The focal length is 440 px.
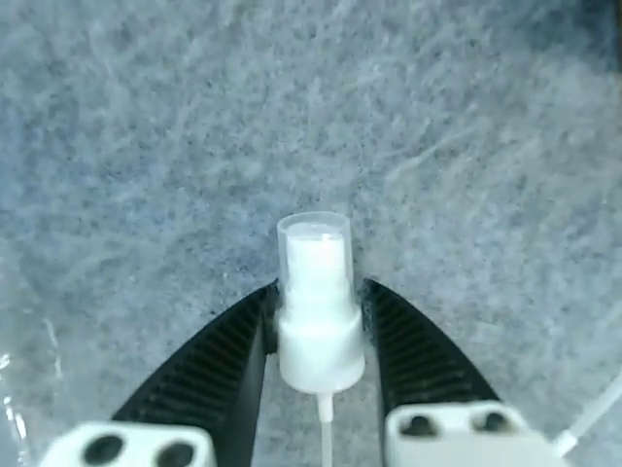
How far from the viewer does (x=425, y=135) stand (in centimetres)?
10.6

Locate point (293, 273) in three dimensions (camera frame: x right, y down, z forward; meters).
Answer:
(-0.004, 0.010, 0.110)

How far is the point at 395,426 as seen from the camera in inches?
2.95

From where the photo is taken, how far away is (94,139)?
11.0cm

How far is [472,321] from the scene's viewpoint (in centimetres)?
12.4

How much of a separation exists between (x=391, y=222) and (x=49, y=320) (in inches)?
4.09

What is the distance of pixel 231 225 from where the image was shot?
11.7cm

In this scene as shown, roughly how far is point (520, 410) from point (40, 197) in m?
0.150

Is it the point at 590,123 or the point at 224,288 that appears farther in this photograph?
the point at 224,288

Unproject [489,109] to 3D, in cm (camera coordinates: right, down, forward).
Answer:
(4.2, -2.9, 10.3)

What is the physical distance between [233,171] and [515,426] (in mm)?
81

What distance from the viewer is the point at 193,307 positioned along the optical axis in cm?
12.7

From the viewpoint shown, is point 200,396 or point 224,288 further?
point 224,288

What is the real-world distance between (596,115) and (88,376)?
0.158 meters

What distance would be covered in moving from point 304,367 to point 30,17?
0.106m

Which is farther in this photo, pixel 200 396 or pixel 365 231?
pixel 365 231

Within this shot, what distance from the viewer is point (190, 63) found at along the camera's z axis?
102mm

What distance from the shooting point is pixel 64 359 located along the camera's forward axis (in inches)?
5.34

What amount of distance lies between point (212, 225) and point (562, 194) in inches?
3.52

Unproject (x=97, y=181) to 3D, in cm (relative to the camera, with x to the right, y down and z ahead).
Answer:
(-5.5, -1.3, 11.4)

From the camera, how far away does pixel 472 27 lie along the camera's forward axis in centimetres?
9.7
